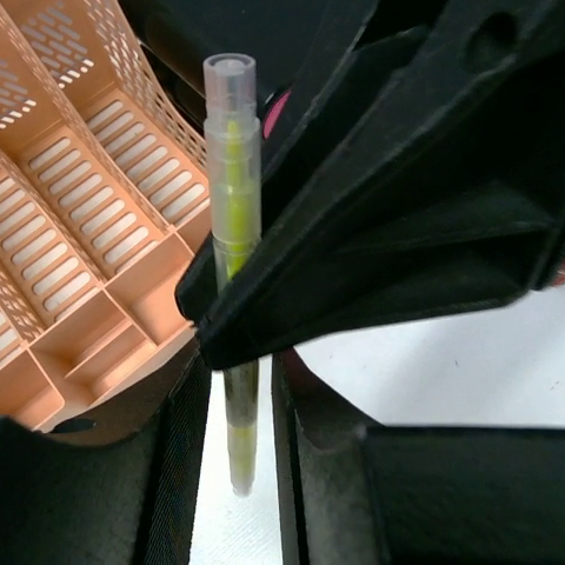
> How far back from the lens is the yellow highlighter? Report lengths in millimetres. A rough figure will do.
83 mm
